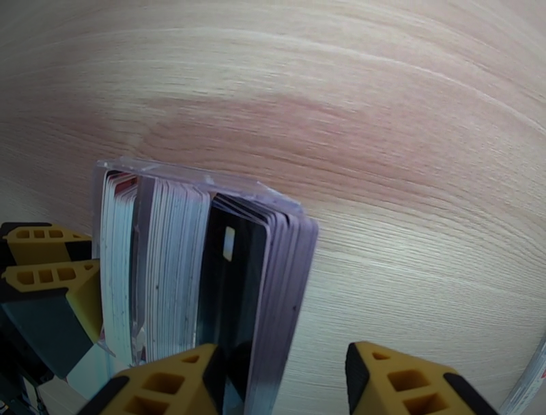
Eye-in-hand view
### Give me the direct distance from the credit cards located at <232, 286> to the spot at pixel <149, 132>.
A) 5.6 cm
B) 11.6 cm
B)

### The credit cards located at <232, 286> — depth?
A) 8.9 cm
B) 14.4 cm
A)

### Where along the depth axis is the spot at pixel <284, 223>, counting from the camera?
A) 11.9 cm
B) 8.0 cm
B)

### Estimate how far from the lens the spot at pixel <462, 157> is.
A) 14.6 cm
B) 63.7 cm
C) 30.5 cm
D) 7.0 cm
A)

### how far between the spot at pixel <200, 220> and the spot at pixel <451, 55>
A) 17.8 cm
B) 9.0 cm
A)

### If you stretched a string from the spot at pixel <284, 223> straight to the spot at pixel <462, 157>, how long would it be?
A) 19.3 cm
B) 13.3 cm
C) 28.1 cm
B)

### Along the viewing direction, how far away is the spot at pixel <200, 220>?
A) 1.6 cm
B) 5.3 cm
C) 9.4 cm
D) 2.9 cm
C)

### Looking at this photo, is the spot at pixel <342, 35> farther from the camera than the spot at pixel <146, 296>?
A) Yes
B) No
A)

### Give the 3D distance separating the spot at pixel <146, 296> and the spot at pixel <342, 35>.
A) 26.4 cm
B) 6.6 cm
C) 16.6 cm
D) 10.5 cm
C)

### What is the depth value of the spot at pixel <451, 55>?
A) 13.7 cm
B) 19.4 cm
A)

